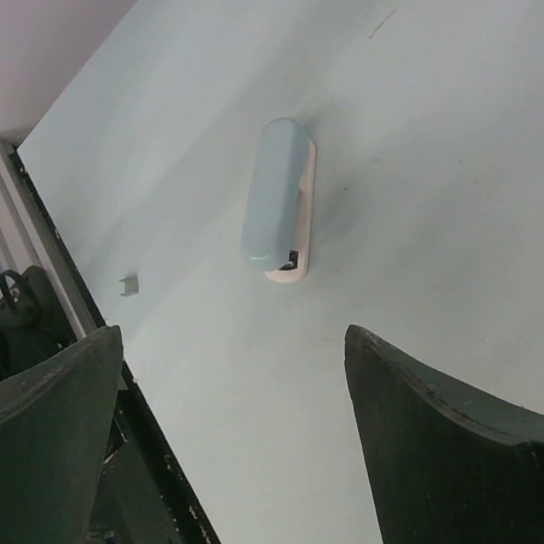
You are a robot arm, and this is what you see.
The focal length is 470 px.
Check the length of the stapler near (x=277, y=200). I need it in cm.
Probably 10.8 cm.
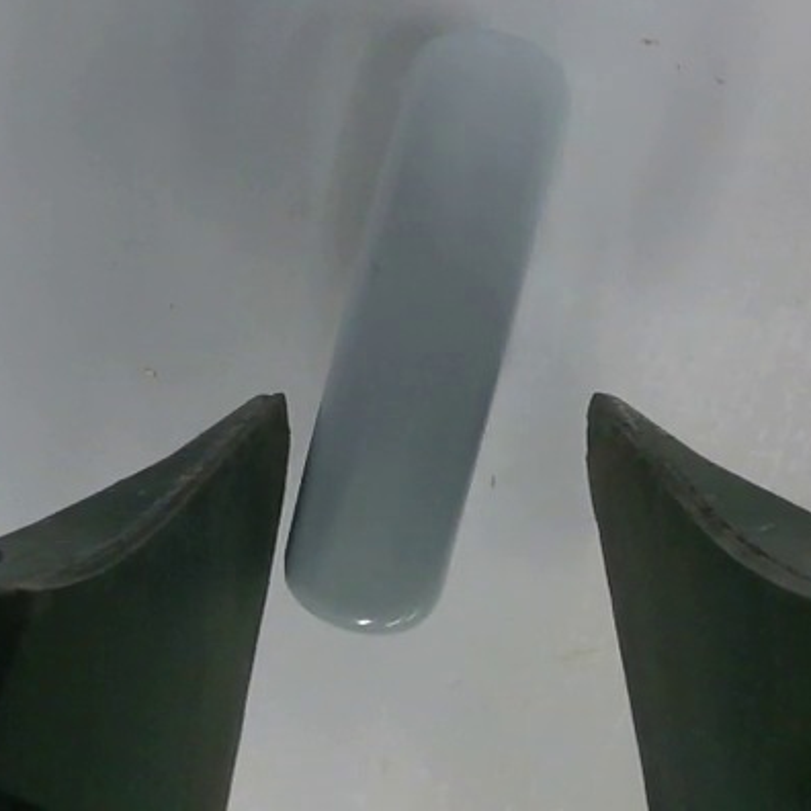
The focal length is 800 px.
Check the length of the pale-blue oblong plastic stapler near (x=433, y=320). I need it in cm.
Probably 11.6 cm.
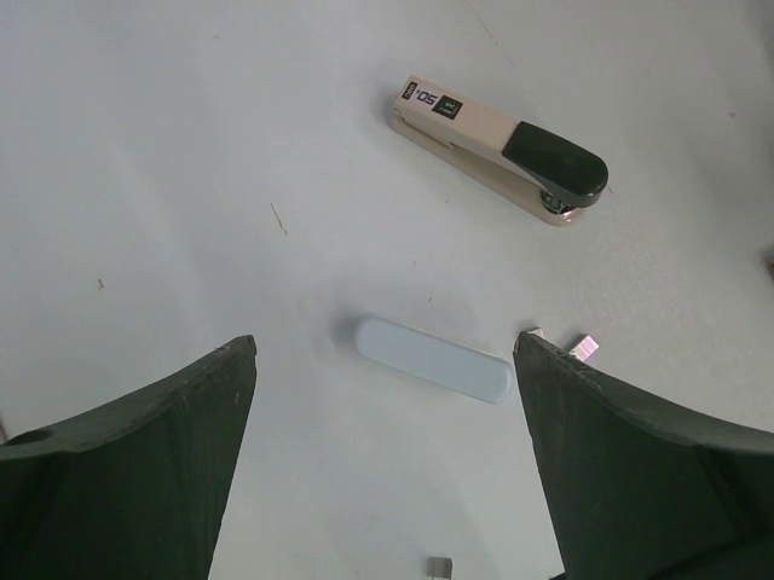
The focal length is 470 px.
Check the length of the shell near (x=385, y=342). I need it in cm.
Probably 10.3 cm.
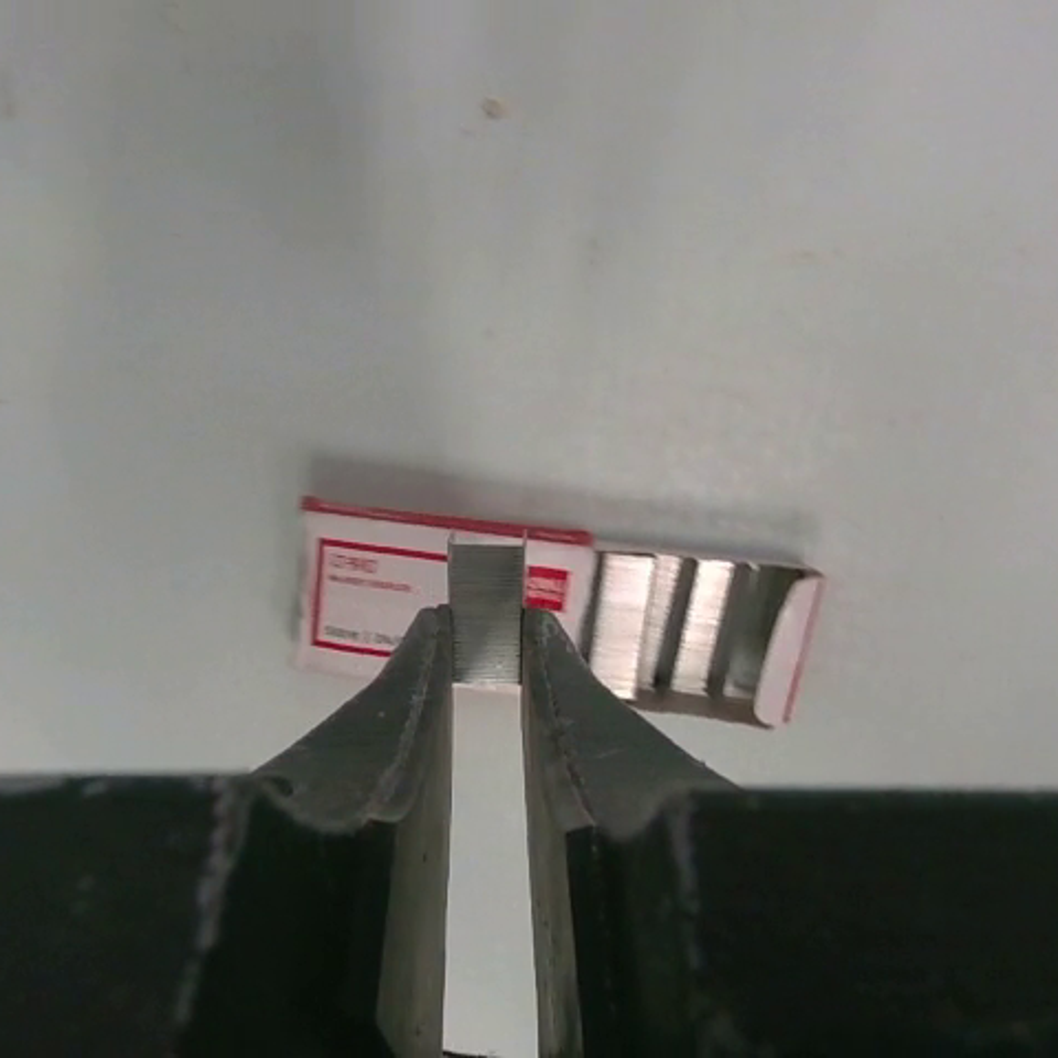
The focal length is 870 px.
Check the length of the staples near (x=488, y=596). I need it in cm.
Probably 2.5 cm.
